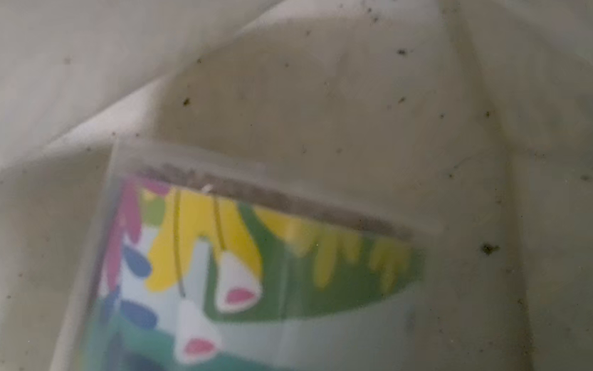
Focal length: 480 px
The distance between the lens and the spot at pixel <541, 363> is 12.9 centimetres.
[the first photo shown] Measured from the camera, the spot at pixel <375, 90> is 13.2 centimetres away.
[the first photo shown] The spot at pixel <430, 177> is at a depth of 13.0 centimetres.
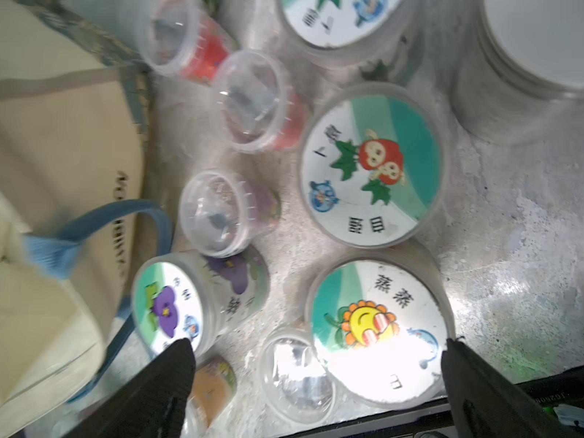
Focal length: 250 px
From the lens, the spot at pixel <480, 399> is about 6.8 centimetres away.
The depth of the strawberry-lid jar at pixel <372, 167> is 12.7 centimetres.
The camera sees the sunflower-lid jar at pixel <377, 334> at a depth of 12.8 centimetres.
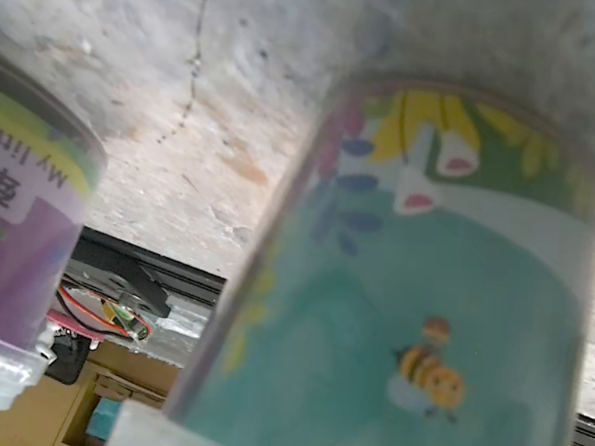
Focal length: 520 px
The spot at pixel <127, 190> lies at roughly 16.3 centimetres from the camera.
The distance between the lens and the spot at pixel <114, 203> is 17.8 centimetres.
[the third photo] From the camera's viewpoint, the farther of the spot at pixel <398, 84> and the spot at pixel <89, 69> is the spot at pixel <89, 69>.
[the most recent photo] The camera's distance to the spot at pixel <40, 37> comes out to 10.8 centimetres.
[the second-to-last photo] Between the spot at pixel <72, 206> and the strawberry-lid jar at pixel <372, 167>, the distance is 23.3 centimetres.
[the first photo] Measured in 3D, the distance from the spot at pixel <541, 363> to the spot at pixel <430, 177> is 4.7 centimetres.
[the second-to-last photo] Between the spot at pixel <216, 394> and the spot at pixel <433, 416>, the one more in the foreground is the spot at pixel <433, 416>.
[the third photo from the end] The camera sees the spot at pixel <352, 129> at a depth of 13.0 centimetres.
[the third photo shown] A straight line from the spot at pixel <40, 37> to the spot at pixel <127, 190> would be 6.0 centimetres long.
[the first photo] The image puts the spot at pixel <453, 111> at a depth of 13.3 centimetres.
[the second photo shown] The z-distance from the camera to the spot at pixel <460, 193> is 17.9 centimetres.
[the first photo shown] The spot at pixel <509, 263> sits 12.9 centimetres from the camera.
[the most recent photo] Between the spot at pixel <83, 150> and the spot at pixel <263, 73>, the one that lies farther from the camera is the spot at pixel <83, 150>.
